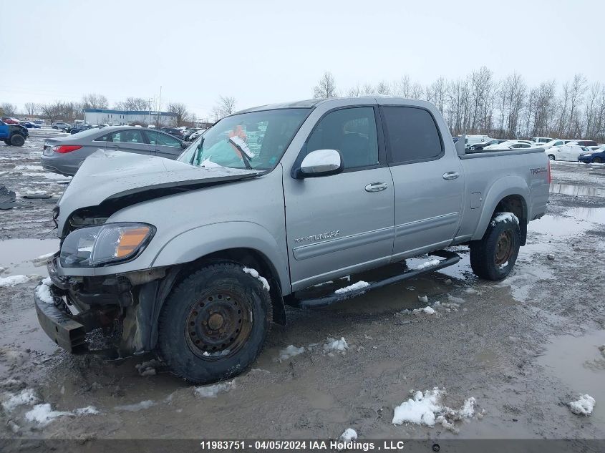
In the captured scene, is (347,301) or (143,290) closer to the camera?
(143,290)

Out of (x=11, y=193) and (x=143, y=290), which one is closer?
(x=143, y=290)

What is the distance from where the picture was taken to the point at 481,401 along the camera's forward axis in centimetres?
296

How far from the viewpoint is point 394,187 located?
159 inches

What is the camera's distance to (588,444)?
257cm

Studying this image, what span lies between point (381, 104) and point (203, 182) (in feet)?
6.79

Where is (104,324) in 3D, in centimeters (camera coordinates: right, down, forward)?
(-124, 62, 290)

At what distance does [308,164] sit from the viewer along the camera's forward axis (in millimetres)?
3316

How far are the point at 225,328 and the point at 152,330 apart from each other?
0.50 m

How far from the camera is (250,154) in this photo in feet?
12.3

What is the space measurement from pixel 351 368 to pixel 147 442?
4.89 feet

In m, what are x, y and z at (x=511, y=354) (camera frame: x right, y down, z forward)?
(1.65, 1.01, 3.65)

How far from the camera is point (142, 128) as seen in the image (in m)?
11.9

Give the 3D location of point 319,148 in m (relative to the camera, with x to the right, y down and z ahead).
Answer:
(0.14, -0.63, 3.72)

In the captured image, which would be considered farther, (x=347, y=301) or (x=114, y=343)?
(x=347, y=301)

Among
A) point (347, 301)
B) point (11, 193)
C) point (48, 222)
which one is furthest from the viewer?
point (11, 193)

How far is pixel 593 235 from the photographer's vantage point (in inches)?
318

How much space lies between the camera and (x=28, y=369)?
10.8 ft

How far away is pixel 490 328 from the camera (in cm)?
413

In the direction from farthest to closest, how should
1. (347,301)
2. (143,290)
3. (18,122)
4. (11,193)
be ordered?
1. (18,122)
2. (11,193)
3. (347,301)
4. (143,290)

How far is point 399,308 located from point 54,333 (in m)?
3.10

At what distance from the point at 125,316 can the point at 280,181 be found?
1.38 metres

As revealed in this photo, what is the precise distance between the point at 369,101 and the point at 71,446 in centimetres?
342
